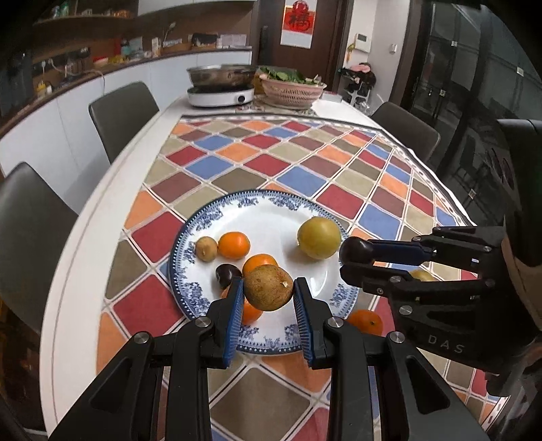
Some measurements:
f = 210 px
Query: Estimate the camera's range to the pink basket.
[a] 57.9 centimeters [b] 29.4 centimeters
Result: [a] 57.9 centimeters
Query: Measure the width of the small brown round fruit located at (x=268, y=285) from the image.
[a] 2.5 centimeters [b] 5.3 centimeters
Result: [a] 2.5 centimeters
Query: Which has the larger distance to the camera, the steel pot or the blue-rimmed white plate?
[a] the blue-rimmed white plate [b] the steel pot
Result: [b] the steel pot
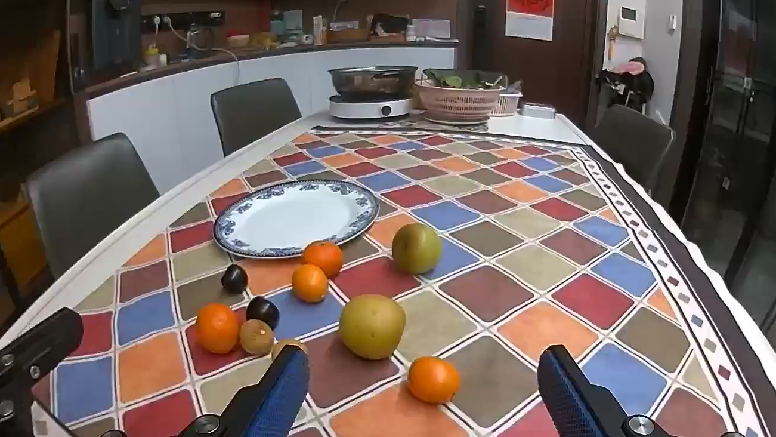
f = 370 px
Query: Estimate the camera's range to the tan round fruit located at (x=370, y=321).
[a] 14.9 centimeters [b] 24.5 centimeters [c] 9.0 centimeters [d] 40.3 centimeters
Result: [b] 24.5 centimeters
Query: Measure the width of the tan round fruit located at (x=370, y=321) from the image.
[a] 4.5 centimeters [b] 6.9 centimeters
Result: [a] 4.5 centimeters
